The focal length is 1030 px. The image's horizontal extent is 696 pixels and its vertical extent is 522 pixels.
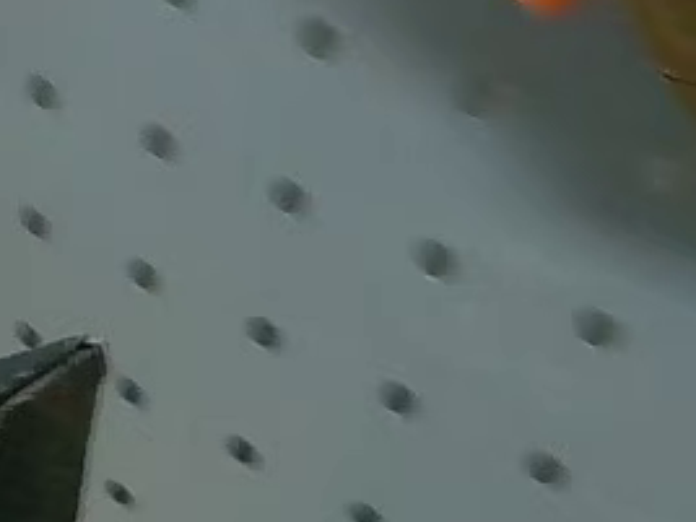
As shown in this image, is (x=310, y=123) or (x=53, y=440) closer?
(x=53, y=440)

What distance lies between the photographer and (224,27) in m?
0.152

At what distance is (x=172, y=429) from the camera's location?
0.621ft

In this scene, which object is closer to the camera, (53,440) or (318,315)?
(53,440)

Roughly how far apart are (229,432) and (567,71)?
0.091m

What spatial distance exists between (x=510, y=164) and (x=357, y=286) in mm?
33

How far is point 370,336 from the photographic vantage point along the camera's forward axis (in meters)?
0.162

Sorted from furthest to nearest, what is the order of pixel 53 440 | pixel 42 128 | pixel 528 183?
pixel 42 128
pixel 528 183
pixel 53 440

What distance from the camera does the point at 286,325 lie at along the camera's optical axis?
16.8 centimetres

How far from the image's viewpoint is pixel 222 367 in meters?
0.178

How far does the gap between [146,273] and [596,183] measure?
0.082m

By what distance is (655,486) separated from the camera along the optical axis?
0.491 feet

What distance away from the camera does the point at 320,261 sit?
16.1cm

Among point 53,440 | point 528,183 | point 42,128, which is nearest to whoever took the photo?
point 53,440

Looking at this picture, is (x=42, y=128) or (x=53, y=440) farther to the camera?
(x=42, y=128)

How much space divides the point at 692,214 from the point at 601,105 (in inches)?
0.72

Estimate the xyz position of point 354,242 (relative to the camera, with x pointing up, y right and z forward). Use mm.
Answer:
(3, 1, 157)

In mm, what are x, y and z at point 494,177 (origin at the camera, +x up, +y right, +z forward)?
(11, 20, 142)

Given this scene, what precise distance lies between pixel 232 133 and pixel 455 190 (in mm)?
37

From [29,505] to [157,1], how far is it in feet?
0.311

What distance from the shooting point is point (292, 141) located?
0.506ft

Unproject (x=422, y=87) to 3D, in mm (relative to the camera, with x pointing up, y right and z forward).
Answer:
(24, 10, 141)

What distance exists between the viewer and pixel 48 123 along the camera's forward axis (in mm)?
174
